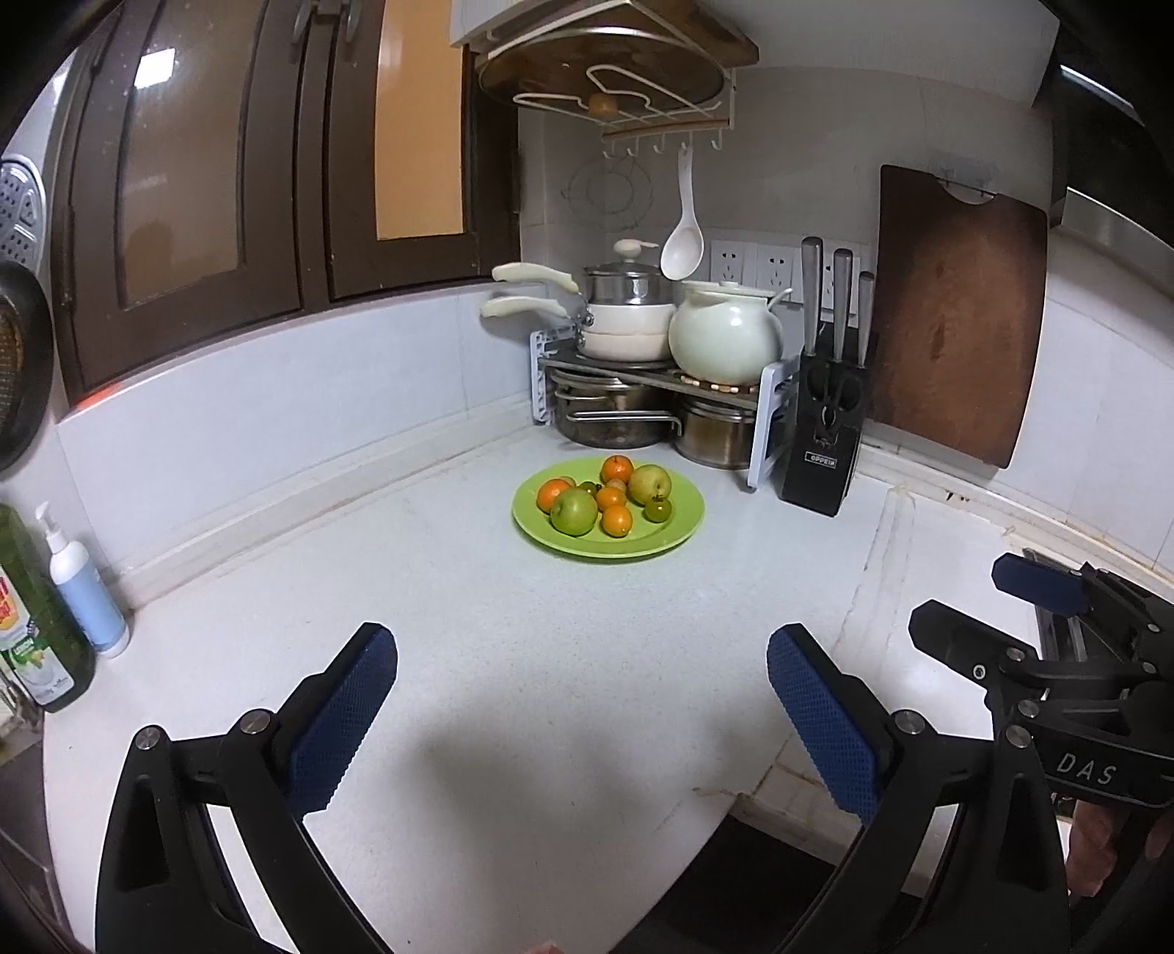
Operator: In the real world, how wide is the green apple at (572, 514)? Use metres.
Robot: 0.045
Operator: Give me the range from the camera to the green plate. Use metres.
Robot: 0.464
